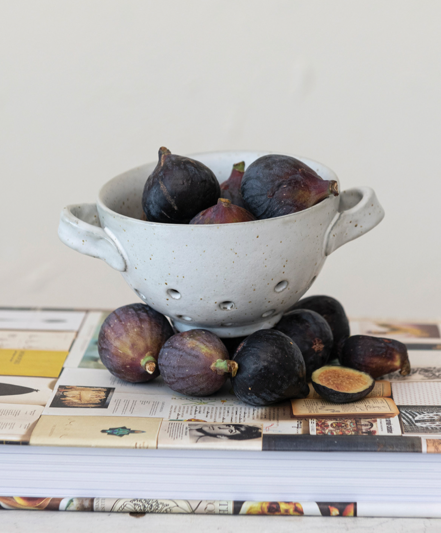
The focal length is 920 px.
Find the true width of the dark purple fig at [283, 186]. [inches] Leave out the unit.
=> 1.4
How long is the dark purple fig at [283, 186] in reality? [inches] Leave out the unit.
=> 2.2
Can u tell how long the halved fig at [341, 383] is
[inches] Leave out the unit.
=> 1.4
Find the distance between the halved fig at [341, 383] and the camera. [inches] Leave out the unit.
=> 21.2
